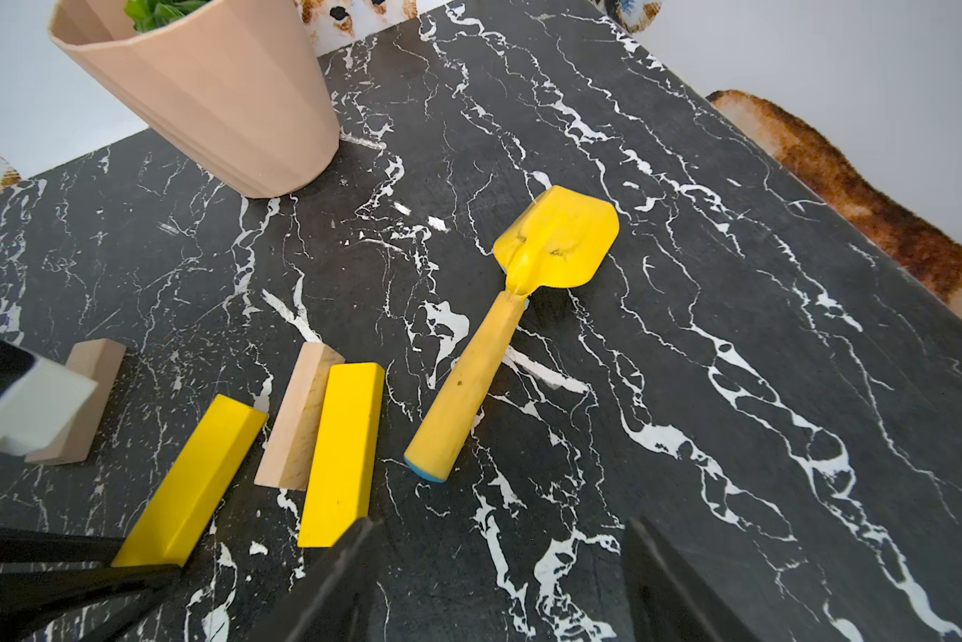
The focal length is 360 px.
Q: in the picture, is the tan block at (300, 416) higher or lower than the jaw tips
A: The tan block at (300, 416) is higher in the picture.
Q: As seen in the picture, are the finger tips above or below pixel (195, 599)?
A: In the picture, the finger tips are above pixel (195, 599).
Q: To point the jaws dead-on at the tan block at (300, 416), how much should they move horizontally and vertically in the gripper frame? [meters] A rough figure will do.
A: You'd move 0.11 meters to the left and 0.04 meters down.
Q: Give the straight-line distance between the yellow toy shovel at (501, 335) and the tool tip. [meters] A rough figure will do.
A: 0.11 meters in a straight line.
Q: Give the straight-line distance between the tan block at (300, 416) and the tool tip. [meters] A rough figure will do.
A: 0.15 meters in a straight line.
